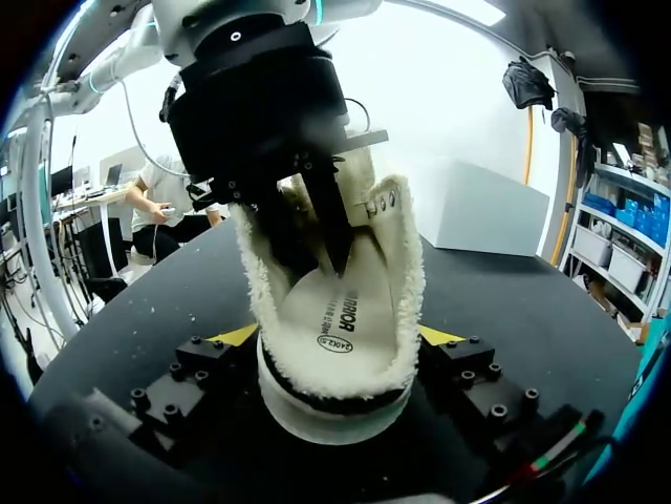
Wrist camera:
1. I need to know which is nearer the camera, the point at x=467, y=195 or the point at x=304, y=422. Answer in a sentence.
In the comparison between the point at x=467, y=195 and the point at x=304, y=422, the closer to the camera is the point at x=304, y=422.
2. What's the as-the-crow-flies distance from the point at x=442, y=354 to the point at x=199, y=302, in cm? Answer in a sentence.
As the crow flies, the point at x=442, y=354 to the point at x=199, y=302 is 17.1 centimetres.
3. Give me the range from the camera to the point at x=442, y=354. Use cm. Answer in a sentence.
Measured from the camera, the point at x=442, y=354 is 7.2 centimetres away.
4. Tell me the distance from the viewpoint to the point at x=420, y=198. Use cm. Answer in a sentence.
In camera coordinates, the point at x=420, y=198 has a depth of 38.3 centimetres.
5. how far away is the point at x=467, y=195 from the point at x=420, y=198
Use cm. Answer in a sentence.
Taking depth into account, the point at x=420, y=198 and the point at x=467, y=195 are 10.4 centimetres apart.
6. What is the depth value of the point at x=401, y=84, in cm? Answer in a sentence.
The camera sees the point at x=401, y=84 at a depth of 101.2 centimetres.
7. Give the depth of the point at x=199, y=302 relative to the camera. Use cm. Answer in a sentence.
The point at x=199, y=302 is at a depth of 14.9 centimetres.
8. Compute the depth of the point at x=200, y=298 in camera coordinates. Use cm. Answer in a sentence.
Along the camera's viewing axis, the point at x=200, y=298 is 15.5 centimetres out.
